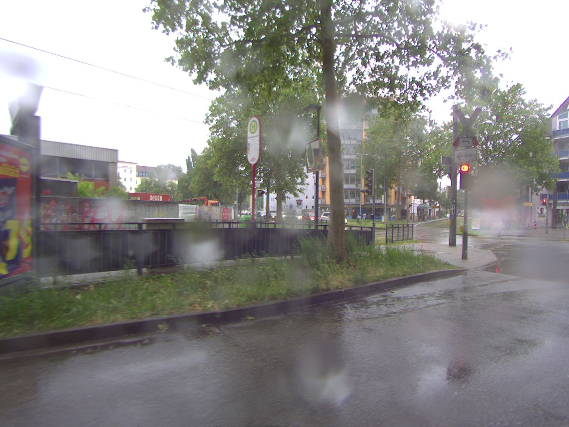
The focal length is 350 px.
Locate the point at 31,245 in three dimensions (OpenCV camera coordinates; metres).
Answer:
(-3.90, 0.48, 5.29)

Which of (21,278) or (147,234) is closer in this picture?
(21,278)

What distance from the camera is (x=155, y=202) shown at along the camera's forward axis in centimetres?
1917

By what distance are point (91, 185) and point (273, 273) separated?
13.9m

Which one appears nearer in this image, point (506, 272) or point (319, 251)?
point (319, 251)

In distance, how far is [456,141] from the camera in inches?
482

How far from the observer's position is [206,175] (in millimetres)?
57509

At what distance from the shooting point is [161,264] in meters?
7.15

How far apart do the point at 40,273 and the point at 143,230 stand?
1.82 m

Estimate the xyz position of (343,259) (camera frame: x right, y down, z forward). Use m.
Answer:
(1.38, 1.04, 8.19)

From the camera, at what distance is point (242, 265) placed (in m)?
6.76

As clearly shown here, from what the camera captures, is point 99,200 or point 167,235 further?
point 99,200

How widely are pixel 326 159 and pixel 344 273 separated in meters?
2.74

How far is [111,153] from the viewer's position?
71.6 ft

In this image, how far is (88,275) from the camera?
244 inches

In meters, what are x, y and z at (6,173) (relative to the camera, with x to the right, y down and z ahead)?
(-3.76, -0.53, 4.65)

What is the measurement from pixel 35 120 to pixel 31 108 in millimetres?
311

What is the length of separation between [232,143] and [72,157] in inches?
444

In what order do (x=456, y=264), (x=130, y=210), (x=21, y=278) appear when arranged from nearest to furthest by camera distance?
(x=21, y=278) < (x=456, y=264) < (x=130, y=210)

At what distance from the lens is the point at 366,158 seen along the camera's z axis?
5840cm

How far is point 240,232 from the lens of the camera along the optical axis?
846cm

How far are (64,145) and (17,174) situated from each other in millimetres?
17622

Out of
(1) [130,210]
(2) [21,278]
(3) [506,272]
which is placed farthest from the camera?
(1) [130,210]
